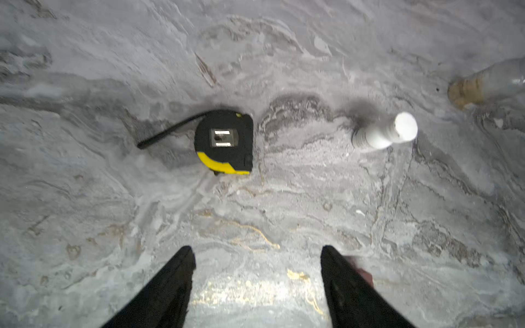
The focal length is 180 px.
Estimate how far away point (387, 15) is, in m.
0.331
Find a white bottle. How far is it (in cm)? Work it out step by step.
Pixel: (396, 130)
Edges: (379, 121), (389, 145)
Size in the image = √((389 − 379)² + (145 − 121)²) = 26 px
True size ≈ 3.1 cm
Depth = focal length × true size / size in the image = 180 × 3.1 / 26 = 21.5 cm
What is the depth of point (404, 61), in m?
0.320
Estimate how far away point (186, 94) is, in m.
0.245
